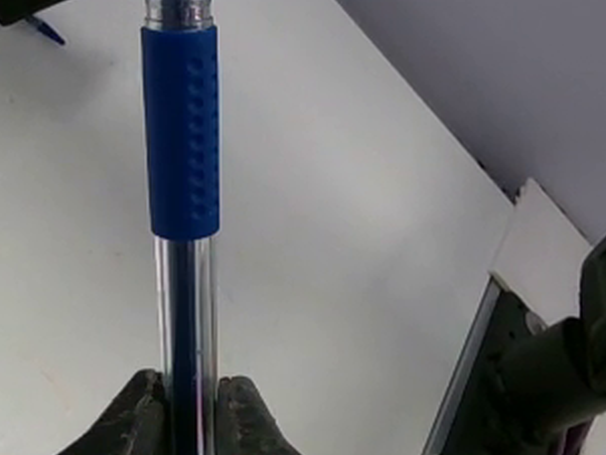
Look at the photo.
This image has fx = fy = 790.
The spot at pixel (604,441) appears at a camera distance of 60.1 centimeters.
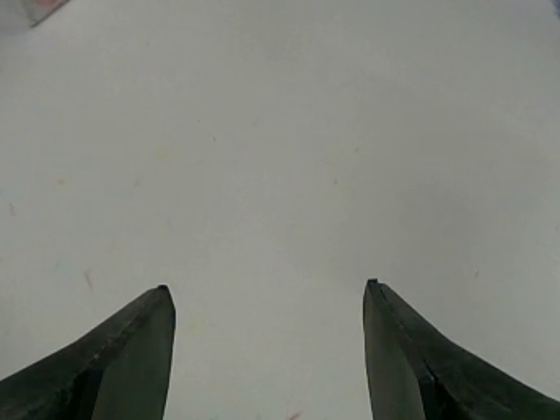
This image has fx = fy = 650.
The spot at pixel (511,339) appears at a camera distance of 29.4 centimeters.
